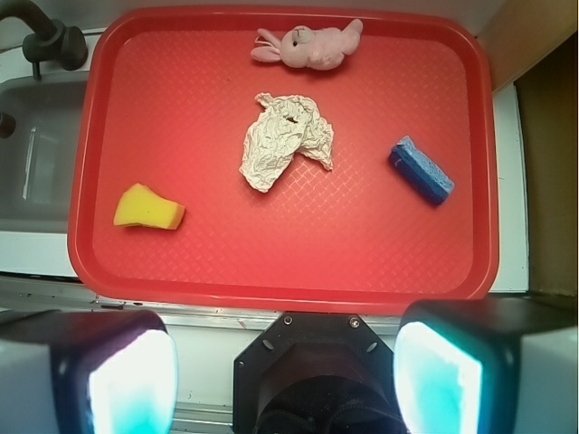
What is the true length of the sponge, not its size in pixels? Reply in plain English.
The longest side of the sponge is approximately 6.6 cm.
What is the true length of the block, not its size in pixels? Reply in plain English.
The longest side of the block is approximately 7.3 cm.
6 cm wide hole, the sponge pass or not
Yes.
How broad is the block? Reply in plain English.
A gripper closing on the block needs an opening of about 3.1 cm.
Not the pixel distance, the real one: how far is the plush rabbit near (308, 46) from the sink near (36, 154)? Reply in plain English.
Measured point to point, the plush rabbit and the sink are 32.4 cm apart.
